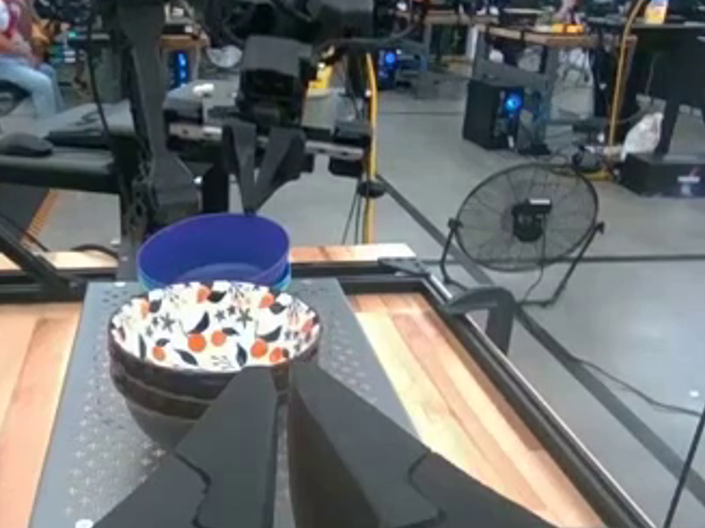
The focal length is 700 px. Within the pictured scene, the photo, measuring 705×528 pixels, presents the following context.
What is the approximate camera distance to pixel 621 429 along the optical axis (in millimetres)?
2300

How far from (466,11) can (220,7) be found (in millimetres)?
5731

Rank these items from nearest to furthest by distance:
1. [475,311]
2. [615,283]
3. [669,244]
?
[475,311] → [615,283] → [669,244]

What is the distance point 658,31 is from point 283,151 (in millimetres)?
4712

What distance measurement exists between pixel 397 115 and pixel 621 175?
79.37 inches

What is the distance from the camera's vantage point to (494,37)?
18.269 feet

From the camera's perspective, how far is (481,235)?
308.2 centimetres

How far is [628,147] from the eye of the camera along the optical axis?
4800 mm

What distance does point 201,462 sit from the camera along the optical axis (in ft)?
0.227

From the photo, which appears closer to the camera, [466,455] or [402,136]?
[466,455]

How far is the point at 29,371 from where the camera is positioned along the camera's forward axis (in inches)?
28.73

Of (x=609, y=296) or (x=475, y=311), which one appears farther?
(x=609, y=296)

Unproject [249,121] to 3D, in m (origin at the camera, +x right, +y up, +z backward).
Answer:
(-0.092, 0.124, -0.607)

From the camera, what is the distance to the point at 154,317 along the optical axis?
41.3 cm

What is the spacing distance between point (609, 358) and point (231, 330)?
249.2 centimetres

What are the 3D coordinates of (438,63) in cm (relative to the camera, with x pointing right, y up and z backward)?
(73.7, 180.5, -658.4)

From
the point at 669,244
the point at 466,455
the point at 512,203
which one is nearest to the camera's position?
the point at 466,455

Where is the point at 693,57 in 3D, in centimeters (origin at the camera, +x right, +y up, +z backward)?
(205.1, 127.4, -479.0)

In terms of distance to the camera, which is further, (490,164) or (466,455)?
(490,164)

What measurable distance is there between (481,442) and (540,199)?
2.434 m

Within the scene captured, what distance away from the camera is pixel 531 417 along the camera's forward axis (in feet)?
2.458

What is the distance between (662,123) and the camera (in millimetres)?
4809

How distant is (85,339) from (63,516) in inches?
7.56
